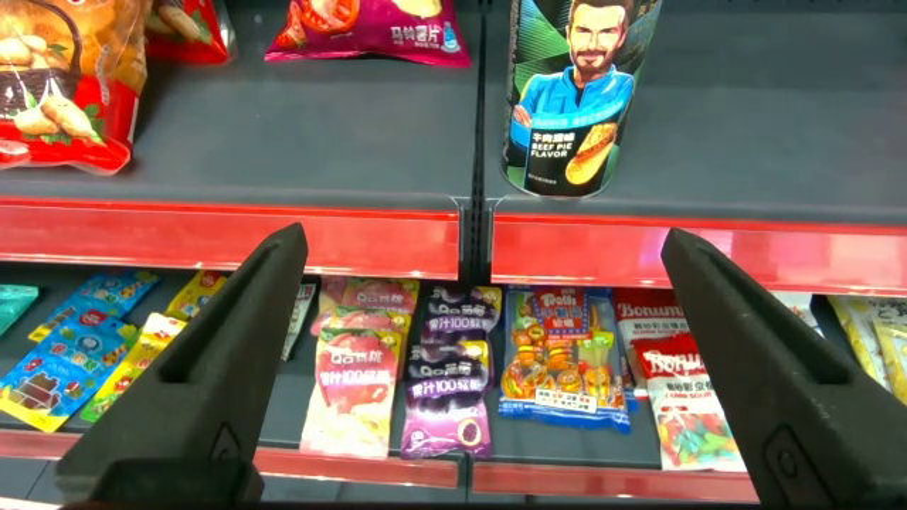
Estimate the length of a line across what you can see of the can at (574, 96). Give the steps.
Actual span ≈ 5.7 cm
Endpoints: (510, 94), (631, 99)
Apparent span = √((631 − 510)² + (99 − 94)²) = 121 px
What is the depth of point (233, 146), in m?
0.30
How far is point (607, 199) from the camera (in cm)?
24.9
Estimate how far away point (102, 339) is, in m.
0.71
